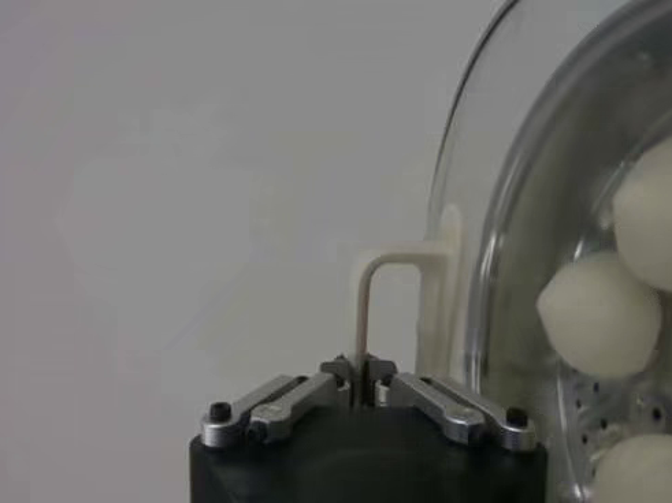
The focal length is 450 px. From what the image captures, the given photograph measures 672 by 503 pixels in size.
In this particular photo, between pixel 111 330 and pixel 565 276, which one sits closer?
pixel 565 276

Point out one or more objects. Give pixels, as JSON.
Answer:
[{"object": "round clear glass lid", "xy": [516, 179]}]

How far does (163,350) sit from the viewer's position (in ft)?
1.672

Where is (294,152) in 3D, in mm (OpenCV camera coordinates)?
(-45, -107, 490)

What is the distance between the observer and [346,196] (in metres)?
0.497

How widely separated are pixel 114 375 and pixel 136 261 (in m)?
0.135

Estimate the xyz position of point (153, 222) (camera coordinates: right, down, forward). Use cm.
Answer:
(-19.9, -3.2, 49.2)

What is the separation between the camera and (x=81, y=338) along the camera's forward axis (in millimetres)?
506

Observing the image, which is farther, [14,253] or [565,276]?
[14,253]

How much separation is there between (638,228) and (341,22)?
376 millimetres

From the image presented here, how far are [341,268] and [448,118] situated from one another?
19.9cm

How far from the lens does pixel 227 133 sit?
0.485 m

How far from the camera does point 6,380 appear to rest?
50.9cm

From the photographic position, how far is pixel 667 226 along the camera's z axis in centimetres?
20.0

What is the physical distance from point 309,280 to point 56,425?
339mm

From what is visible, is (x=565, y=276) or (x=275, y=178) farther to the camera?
(x=275, y=178)

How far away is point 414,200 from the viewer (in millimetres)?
498

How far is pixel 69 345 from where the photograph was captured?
0.507 meters
